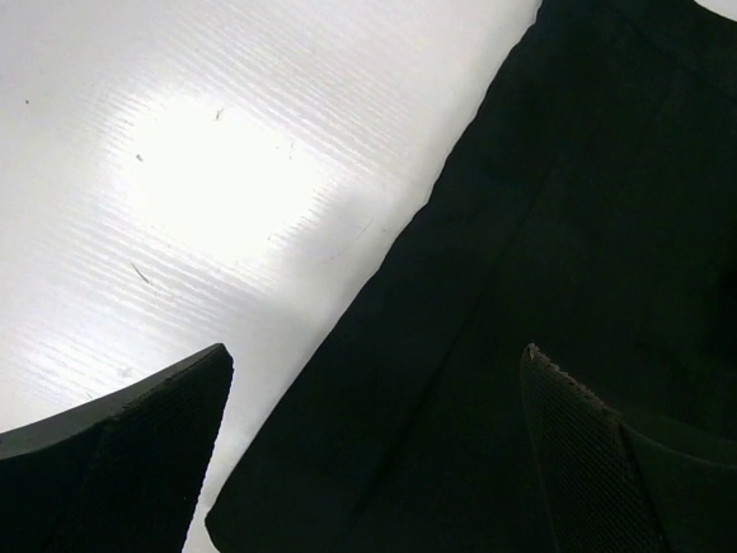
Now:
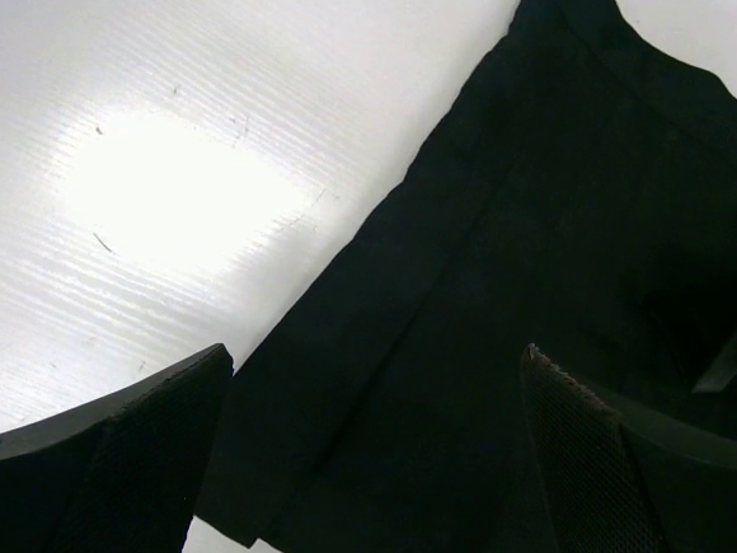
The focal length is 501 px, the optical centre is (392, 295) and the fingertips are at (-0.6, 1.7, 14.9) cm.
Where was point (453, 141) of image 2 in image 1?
[481, 151]
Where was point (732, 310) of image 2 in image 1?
out of view
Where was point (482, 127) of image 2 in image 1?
[511, 136]
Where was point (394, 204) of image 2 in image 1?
[420, 227]
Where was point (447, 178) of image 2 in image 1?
[476, 196]
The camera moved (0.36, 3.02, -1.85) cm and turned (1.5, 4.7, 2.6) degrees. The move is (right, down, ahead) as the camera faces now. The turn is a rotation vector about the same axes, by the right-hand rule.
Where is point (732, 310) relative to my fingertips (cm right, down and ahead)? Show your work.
In image 1: out of view, so can't triangulate
Depth by eye: about 25.7 cm
Right of the camera: about 17.7 cm
Down from the camera: about 0.8 cm
Offset = (right, down, depth) - fingertips = (17.7, 0.8, 25.7) - (-0.6, 1.7, 14.9) = (18.3, -0.9, 10.8) cm
If I closed now, would that point be between the fingertips? no
